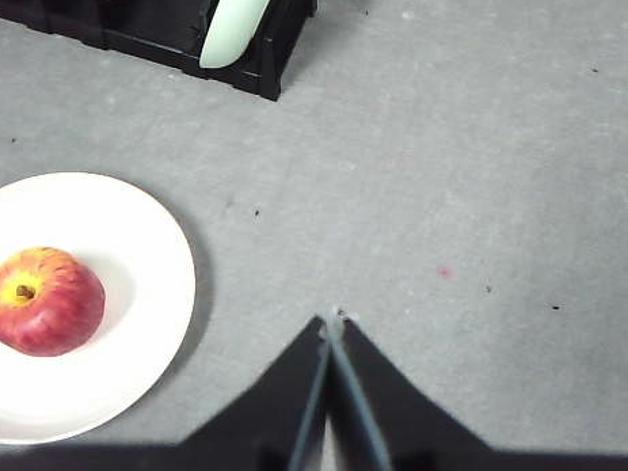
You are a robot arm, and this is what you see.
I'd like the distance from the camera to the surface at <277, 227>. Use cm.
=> 49.8 centimetres.
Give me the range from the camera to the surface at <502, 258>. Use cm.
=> 49.0 centimetres.
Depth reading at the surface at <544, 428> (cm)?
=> 43.9 centimetres.
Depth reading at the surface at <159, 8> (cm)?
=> 58.6 centimetres.
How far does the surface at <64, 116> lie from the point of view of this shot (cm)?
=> 53.8 centimetres.
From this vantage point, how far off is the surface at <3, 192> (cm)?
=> 47.7 centimetres.
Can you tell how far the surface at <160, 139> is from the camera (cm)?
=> 53.0 centimetres.
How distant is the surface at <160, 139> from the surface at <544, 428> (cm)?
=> 38.1 centimetres.
